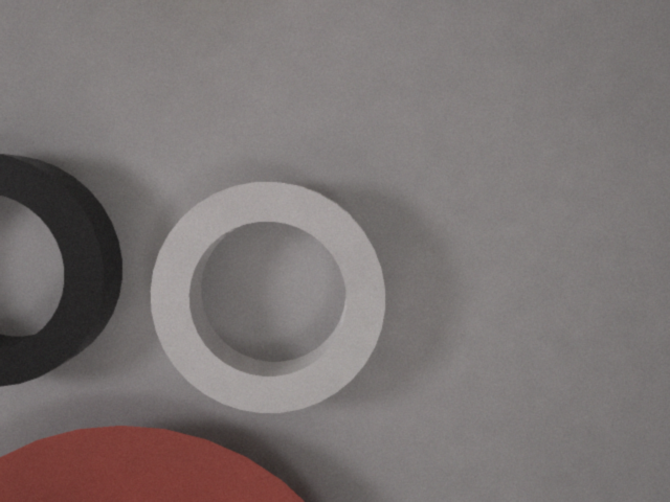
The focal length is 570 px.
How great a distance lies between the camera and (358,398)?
30.4cm

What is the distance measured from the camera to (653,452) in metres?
0.306

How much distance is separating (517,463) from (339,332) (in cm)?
12.6

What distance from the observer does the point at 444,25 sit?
0.283 meters

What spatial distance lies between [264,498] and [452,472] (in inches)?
3.99

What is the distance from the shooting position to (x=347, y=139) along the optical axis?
0.290 metres

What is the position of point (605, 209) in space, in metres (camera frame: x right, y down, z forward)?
(0.139, -0.021, 0.292)

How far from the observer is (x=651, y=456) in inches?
12.05

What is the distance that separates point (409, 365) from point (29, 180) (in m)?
0.209

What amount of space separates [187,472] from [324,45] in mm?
229

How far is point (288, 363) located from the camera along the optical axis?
11.68 inches

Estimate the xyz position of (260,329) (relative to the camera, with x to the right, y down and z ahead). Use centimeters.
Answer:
(-3.9, 4.2, 30.1)

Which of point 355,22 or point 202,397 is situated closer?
point 355,22

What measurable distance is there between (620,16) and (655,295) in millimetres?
143

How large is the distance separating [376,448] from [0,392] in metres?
0.204

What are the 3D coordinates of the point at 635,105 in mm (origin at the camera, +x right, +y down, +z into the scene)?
(151, -73, 287)

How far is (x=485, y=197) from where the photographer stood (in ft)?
0.959

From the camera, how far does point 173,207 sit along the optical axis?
29.4 centimetres

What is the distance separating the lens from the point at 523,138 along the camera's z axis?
28.9 centimetres
